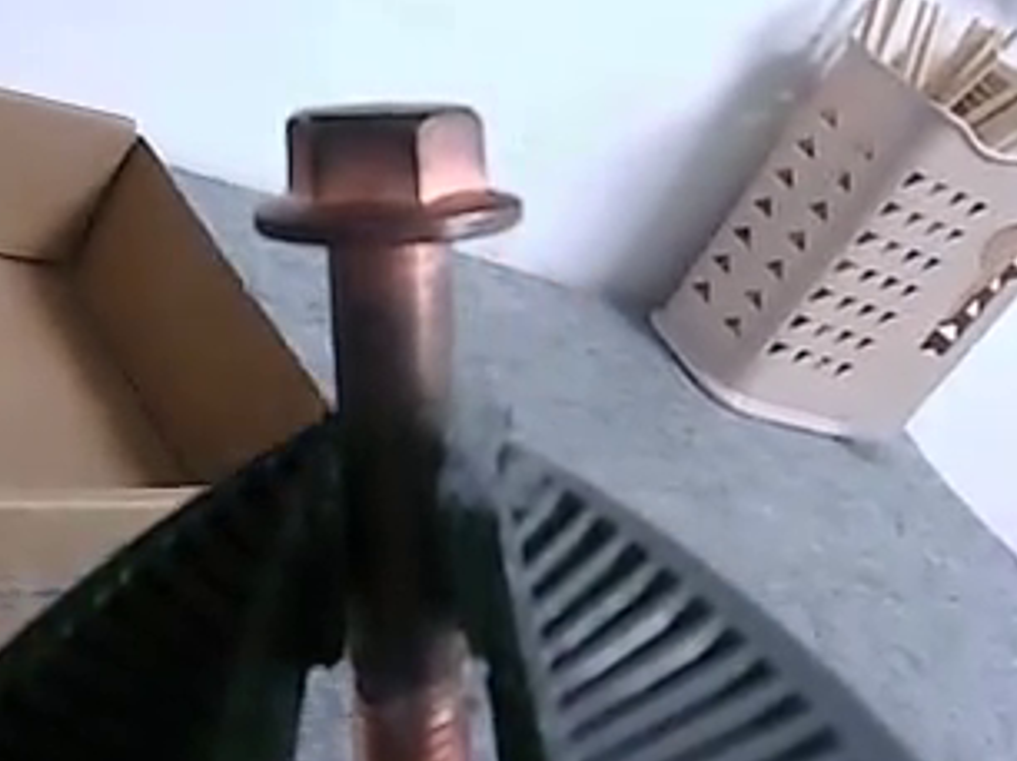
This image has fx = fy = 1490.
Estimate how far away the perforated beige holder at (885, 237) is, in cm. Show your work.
Real size ≈ 15.3 cm
Edge pixels: (766, 416), (966, 129)
Size in the image = √((966 - 766)² + (416 - 129)²) = 350 px
Distance = focal length × real size / size in the image = 1490 × 15.3 / 350 = 65.1 cm
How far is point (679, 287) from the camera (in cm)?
69.4
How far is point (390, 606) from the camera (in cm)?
11.9
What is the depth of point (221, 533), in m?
0.114
